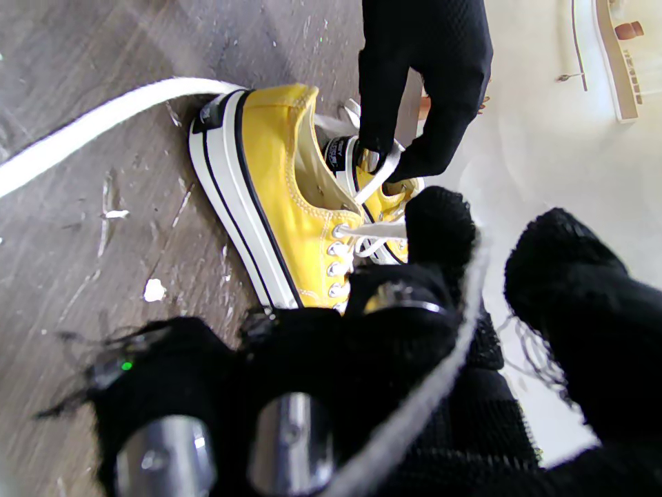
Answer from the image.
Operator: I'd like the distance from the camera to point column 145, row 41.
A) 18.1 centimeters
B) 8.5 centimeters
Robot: A
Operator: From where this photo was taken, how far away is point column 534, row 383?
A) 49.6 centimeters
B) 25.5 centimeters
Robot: A
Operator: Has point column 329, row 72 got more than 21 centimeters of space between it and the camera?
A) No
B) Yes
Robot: B
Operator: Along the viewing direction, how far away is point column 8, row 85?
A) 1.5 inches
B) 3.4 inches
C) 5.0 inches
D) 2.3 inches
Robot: C
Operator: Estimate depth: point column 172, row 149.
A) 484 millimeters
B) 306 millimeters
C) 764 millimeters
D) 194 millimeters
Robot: D
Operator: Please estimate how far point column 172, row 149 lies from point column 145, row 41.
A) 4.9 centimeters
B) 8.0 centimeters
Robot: A
